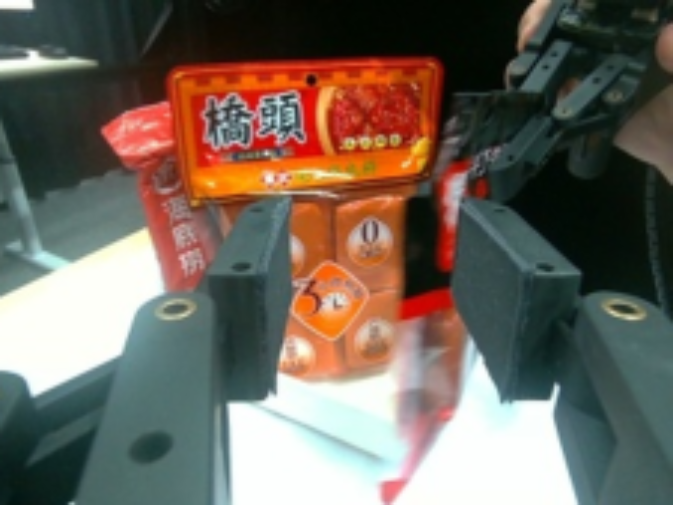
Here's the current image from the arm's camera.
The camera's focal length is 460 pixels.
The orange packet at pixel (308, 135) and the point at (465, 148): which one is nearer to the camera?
point at (465, 148)
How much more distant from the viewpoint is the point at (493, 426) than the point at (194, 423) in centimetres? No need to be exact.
28
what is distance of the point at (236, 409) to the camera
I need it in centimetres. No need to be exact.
34
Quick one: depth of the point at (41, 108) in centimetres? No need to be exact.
205
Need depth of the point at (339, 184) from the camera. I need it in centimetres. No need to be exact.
32
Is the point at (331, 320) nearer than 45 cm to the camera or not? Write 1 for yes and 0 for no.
1
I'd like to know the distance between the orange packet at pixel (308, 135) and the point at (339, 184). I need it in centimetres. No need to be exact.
4
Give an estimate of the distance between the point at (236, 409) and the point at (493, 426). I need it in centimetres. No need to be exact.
19
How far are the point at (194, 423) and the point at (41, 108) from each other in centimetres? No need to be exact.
248
